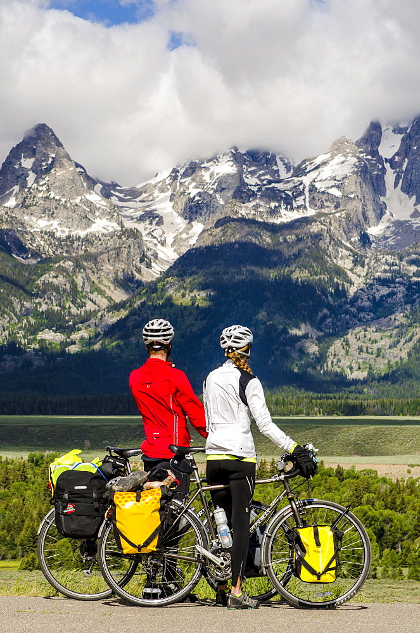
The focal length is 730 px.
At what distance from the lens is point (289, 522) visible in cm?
1366

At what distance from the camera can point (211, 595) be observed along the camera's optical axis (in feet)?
48.1

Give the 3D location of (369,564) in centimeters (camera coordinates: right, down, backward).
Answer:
(297, 462, -1351)

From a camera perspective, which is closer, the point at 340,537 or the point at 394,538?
the point at 340,537

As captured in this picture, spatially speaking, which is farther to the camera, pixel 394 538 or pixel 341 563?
pixel 394 538

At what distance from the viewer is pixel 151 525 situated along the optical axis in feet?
43.7

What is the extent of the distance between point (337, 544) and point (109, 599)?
174 inches

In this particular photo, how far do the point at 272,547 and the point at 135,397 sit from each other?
393cm

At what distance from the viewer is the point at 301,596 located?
45.3ft

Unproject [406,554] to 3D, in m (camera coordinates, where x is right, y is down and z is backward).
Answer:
(15.62, 18.97, -57.69)

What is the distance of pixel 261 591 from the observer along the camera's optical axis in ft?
47.1

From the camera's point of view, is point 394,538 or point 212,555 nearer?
point 212,555

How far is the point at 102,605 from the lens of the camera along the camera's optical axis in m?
13.1

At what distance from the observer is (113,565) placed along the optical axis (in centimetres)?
1369

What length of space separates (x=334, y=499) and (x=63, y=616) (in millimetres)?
67915

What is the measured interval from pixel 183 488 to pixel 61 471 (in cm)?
236

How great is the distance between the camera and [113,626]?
11.0 metres

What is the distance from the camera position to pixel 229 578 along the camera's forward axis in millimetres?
13188

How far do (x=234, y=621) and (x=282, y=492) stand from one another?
9.20ft

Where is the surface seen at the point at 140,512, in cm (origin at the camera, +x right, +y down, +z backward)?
(-126, 358, -1325)

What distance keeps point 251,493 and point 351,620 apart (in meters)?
2.79
